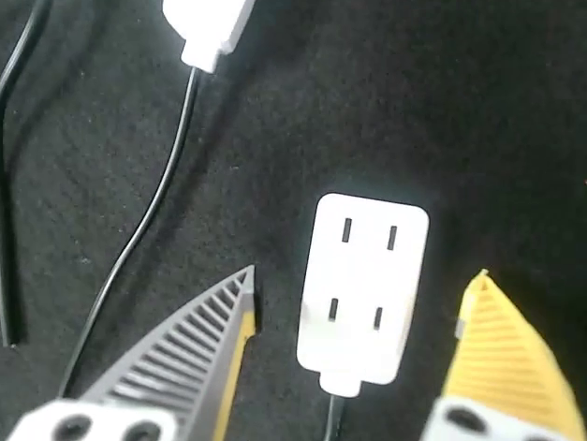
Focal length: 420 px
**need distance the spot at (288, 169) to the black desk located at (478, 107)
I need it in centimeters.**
about 6 cm

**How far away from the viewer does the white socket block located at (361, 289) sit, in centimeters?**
about 12 cm

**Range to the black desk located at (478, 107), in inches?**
about 5 in

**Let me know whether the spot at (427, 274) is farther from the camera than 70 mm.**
yes

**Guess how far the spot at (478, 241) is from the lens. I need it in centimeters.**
about 13 cm

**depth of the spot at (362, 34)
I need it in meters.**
about 0.13 m

